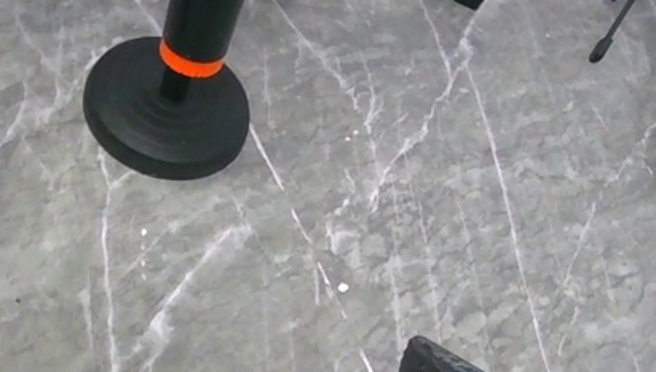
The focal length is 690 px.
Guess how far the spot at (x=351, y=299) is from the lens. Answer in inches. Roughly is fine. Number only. 17
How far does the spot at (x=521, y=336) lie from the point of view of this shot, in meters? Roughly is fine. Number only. 0.47
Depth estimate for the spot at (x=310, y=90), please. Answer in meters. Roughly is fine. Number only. 0.52
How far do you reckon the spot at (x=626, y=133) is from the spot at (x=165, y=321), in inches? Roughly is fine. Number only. 18
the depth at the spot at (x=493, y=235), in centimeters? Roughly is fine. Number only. 51
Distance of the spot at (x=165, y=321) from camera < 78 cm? Yes.
